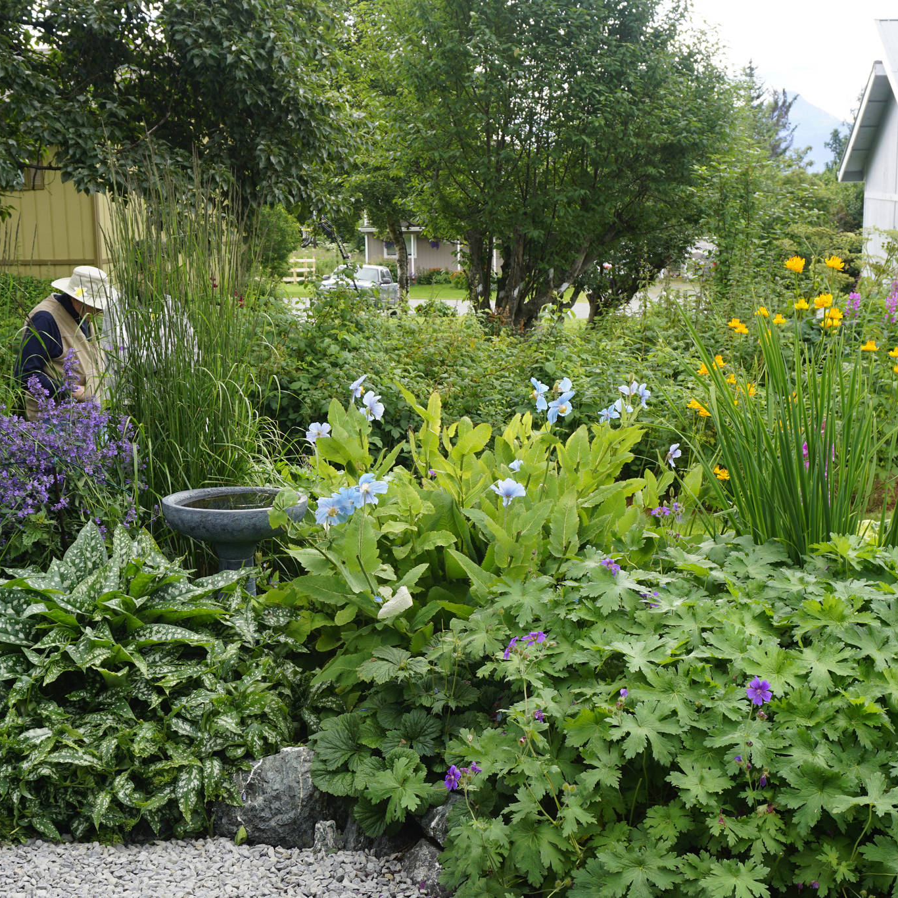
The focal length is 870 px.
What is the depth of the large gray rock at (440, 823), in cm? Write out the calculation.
Endpoints: (457, 792), (436, 842)
True size ~ 13.3 cm
Size in pixels = sqrt((457 - 436)**2 + (842 - 792)**2) = 54 px
Distance = focal length * true size / size in pixels = 870 * 13.3 / 54 = 214.3 cm
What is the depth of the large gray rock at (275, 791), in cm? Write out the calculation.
Endpoints: (214, 811), (325, 811)
True size ~ 29.8 cm
Size in pixels = 325 - 214 = 111 px
Distance = focal length * true size / size in pixels = 870 * 29.8 / 111 = 233.6 cm
